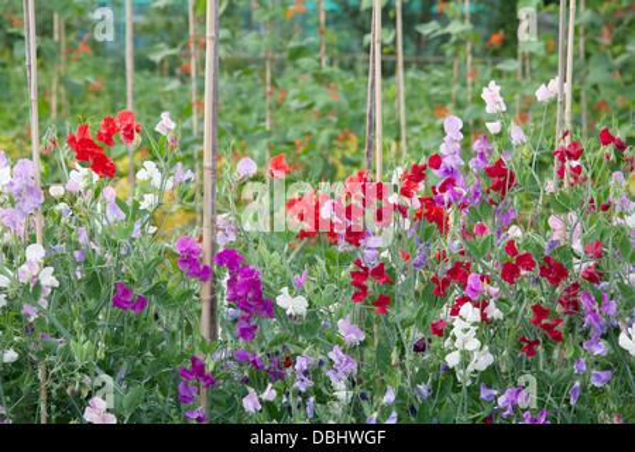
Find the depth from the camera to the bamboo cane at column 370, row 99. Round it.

2.2 meters

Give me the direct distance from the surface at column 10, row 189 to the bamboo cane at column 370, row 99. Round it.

0.7 meters

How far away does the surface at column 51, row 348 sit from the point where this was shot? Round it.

1.9 meters

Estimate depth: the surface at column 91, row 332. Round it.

2.0 meters

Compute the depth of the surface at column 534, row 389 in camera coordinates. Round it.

2.0 meters

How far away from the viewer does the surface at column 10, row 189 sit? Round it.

2.0 meters

